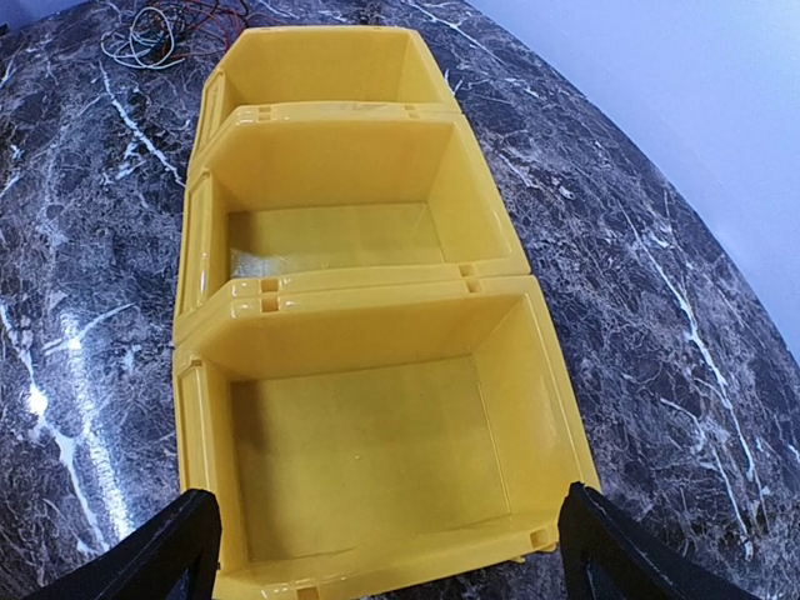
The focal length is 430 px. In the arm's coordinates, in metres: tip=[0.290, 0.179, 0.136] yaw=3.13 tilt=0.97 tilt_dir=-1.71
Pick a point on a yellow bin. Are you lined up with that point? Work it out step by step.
Yellow bin: pixel (384, 438)
Spot straight below the gripper: (346, 520)
Gap right in the image ≈ 0.019 m
Gap up in the image ≈ 0.046 m
Image right, in the arm's axes = (cos(yaw), sin(yaw)) = (cos(3.13), sin(3.13)) = (-1.000, 0.012)
Image up, in the arm's axes = (-sin(yaw), cos(yaw)) = (-0.012, -1.000)
Move = gap right * image right + gap up * image up = 0.019 * (-1.000, 0.012) + 0.046 * (-0.012, -1.000) = (-0.020, -0.046) m
Goal = tip + move = (0.290, 0.179) + (-0.020, -0.046) = (0.270, 0.133) m
Distance to move = sqrt((-0.020)^2 + (-0.046)^2) = 0.050 m
Lined up (within 0.02 m)? 0.050 >= 0.02, so no
